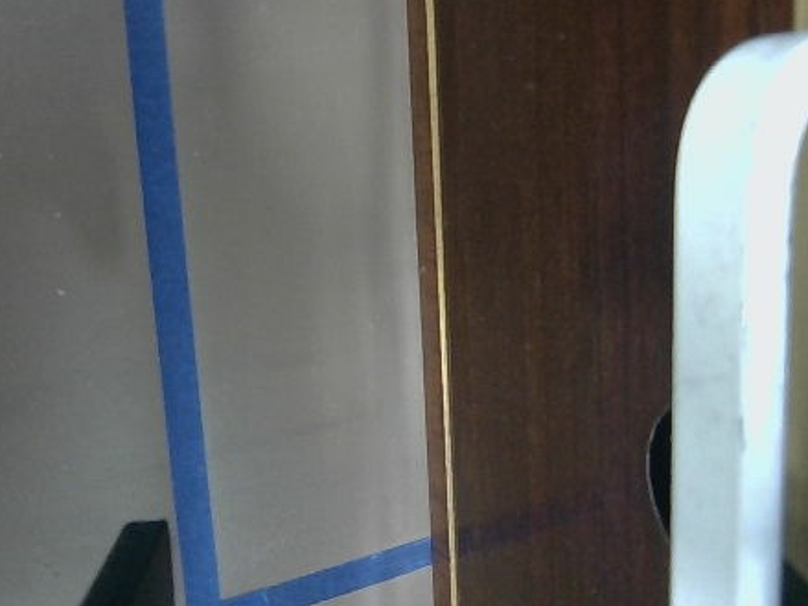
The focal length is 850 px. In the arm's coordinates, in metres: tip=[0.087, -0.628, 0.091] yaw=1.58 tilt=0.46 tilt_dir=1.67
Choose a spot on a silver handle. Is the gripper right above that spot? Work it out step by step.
Silver handle: at (724, 334)
Going straight down, the gripper lands at: (257, 406)
Offset right in the picture: about 0.022 m
Offset up in the picture: about 0.044 m
Picture right, in the arm's axes = (cos(yaw), sin(yaw)) = (cos(1.58), sin(1.58)) = (-0.009, 1.000)
Picture up, in the arm's axes = (-sin(yaw), cos(yaw)) = (-1.000, -0.009)
Move = offset right * picture right + offset up * picture up = 0.022 * (-0.009, 1.000) + 0.044 * (-1.000, -0.009) = (-0.044, 0.022) m
Target = tip + move = (0.087, -0.628) + (-0.044, 0.022) = (0.043, -0.606) m
Length of the move = sqrt((-0.044)^2 + 0.022^2) = 0.049 m
Lined up (within 0.02 m)? 0.049 >= 0.02, so no
